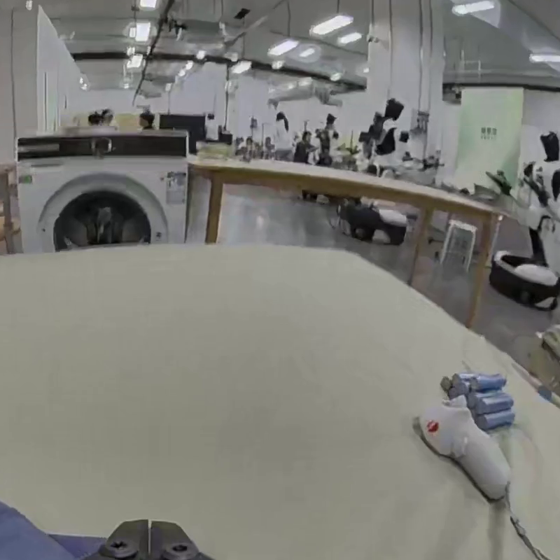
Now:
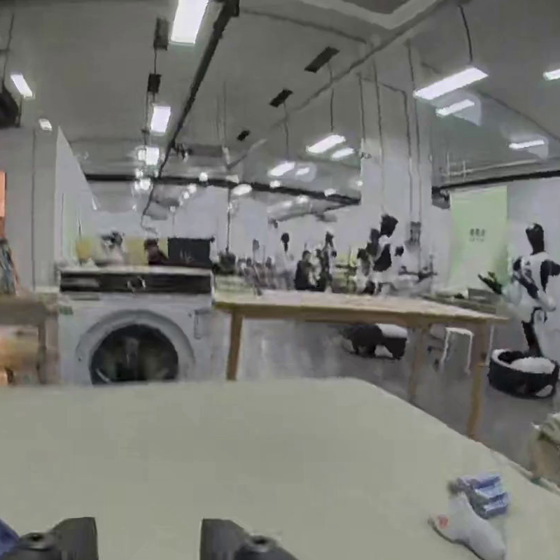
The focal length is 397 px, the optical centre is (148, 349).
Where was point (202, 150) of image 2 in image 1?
[197, 25]
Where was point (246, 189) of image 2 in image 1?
[245, 67]
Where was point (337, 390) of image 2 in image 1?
[320, 260]
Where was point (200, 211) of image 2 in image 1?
[197, 89]
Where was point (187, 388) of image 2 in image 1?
[143, 252]
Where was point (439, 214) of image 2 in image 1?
[450, 109]
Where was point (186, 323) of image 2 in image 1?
[158, 187]
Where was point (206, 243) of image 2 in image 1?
[201, 120]
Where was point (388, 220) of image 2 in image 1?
[394, 105]
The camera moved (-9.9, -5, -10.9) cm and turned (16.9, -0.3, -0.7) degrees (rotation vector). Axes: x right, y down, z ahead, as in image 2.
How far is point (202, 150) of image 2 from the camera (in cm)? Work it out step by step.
Same point in image 1: (197, 25)
Lens distortion: too large to triangulate
Depth by eye ≈ 813.9 cm
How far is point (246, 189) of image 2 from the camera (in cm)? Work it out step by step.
Same point in image 1: (245, 67)
Lens distortion: too large to triangulate
Depth by eye ≈ 783.2 cm
